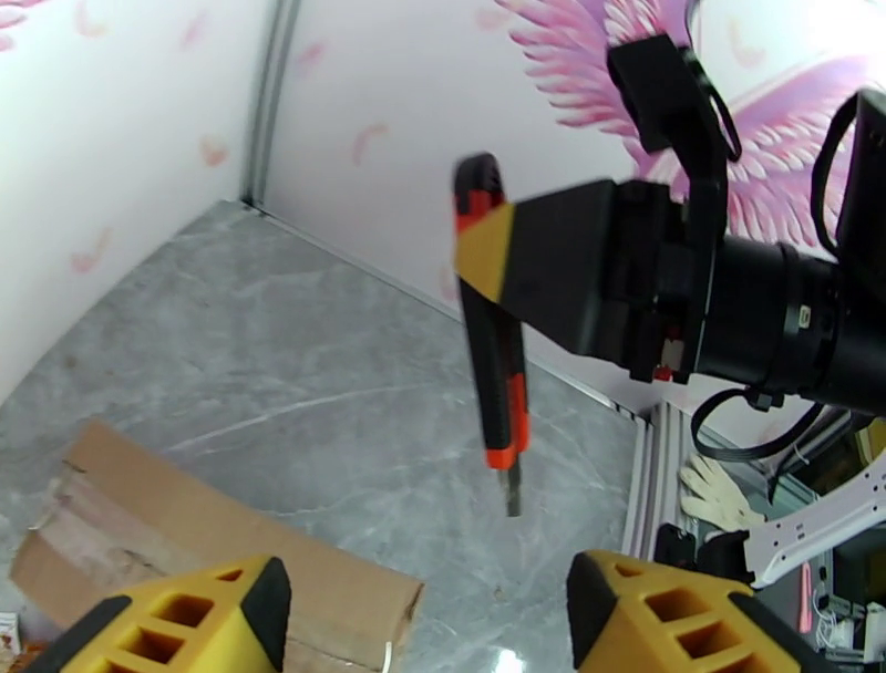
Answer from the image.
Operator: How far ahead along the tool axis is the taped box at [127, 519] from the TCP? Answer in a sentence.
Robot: The approach depth from the fingertips to the taped box at [127, 519] is about 7.8cm.
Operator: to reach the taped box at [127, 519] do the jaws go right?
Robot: no
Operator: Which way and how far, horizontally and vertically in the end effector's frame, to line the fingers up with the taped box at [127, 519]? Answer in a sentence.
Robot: To line the gripper up with the taped box at [127, 519] in its own frame, it should move 17.2cm to the left and 9.4cm down.
